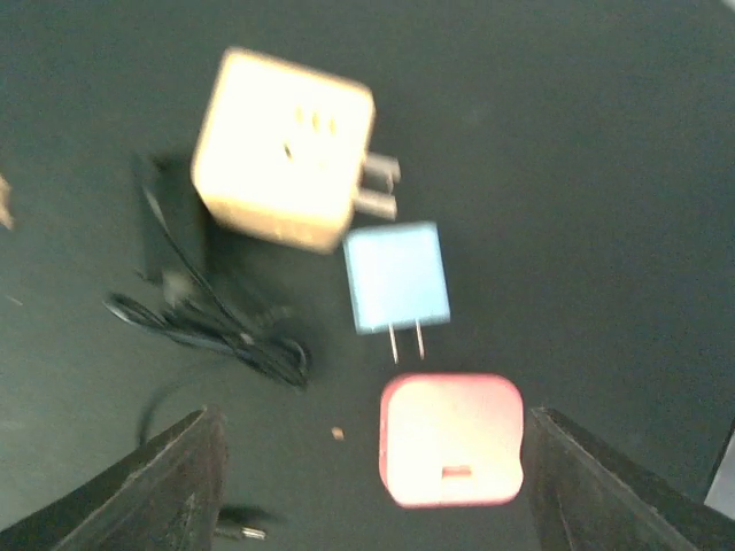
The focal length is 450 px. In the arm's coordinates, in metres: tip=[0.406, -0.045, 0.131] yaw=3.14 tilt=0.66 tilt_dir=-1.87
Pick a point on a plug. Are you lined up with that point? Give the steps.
Plug: at (394, 261)
Where the gripper would land if it went straight down: (317, 392)
Error right in the picture ≈ 0.030 m
Error up in the picture ≈ 0.058 m
Picture right, in the arm's axes = (cos(yaw), sin(yaw)) = (cos(3.14), sin(3.14)) = (-1.000, 0.002)
Picture up, in the arm's axes = (-sin(yaw), cos(yaw)) = (-0.002, -1.000)
Move = error right · picture right + error up · picture up = 0.030 · (-1.000, 0.002) + 0.058 · (-0.002, -1.000) = (-0.030, -0.058) m
Target = tip + move = (0.406, -0.045) + (-0.030, -0.058) = (0.376, -0.103) m
Length of the move = √((-0.030)² + (-0.058)²) = 0.065 m
Lined up (within 0.02 m)? 0.065 ≥ 0.02, so no
